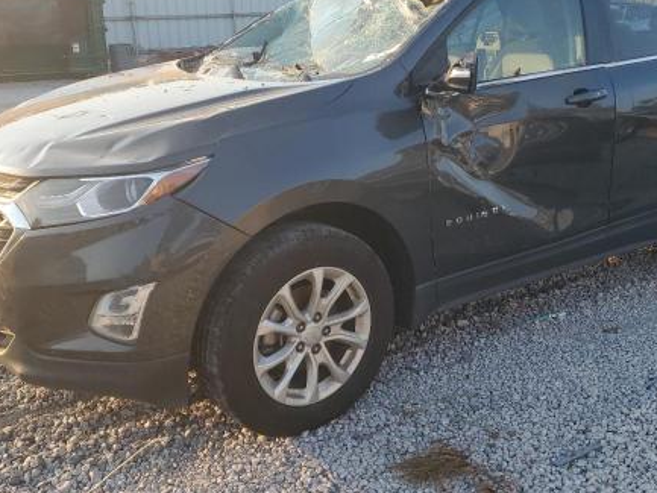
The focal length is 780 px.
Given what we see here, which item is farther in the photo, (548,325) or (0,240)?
(548,325)

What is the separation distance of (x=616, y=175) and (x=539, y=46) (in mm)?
778

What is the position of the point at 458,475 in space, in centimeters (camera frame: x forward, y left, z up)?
(275, -46, -80)

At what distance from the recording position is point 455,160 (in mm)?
3177

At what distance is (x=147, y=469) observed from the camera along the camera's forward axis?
9.43 ft

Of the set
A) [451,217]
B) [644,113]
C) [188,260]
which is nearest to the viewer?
[188,260]

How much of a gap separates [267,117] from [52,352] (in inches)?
42.9

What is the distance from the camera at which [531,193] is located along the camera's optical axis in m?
3.45

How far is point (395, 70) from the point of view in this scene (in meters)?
3.10

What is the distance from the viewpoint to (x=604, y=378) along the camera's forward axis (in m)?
3.36

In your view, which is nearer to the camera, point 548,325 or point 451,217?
point 451,217

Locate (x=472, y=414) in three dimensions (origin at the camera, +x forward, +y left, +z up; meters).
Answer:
(3.13, -0.58, -0.67)

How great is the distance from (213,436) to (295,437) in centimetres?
32

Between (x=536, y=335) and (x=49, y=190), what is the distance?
2.35m

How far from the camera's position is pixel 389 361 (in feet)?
11.8

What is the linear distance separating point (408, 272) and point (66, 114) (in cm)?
152

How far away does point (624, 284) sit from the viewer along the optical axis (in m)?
4.45

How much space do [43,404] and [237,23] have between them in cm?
2177

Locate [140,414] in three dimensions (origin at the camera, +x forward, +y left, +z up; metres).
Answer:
(3.23, 0.75, -0.67)

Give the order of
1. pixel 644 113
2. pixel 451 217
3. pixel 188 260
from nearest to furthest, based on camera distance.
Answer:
pixel 188 260, pixel 451 217, pixel 644 113

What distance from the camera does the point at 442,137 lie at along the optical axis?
10.3 ft

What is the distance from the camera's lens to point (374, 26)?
3515 millimetres

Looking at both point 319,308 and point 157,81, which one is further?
point 157,81
